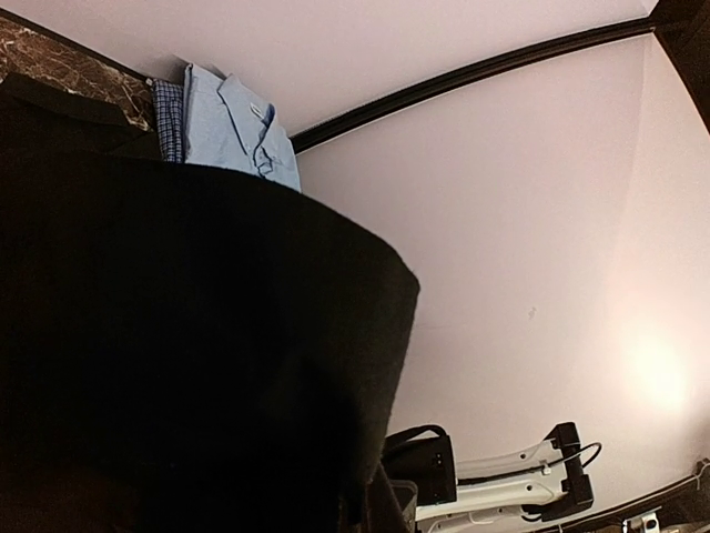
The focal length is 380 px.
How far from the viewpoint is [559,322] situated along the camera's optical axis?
2.166 ft

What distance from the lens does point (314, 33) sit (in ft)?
1.641

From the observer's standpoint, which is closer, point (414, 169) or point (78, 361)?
point (78, 361)

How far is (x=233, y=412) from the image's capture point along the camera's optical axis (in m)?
0.097

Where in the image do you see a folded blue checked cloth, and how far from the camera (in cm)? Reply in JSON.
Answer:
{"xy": [166, 117], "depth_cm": 41.6}

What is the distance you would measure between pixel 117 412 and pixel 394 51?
0.681 metres

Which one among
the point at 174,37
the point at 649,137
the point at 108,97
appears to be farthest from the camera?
the point at 649,137

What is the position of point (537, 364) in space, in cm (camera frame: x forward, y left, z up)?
(67.2, -38.1, -19.1)

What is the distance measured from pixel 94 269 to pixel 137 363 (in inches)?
1.21

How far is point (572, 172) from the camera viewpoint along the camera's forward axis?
652 millimetres

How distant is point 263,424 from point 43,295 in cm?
8.1

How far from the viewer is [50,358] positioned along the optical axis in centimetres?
9.2

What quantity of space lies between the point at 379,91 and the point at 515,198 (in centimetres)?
35.0

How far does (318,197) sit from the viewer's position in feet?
2.732

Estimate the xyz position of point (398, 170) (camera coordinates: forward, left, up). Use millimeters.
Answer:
(774, -112, 204)

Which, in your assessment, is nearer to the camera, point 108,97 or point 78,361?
point 78,361

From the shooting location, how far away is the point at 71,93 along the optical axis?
11.68 inches

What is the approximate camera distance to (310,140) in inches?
32.52
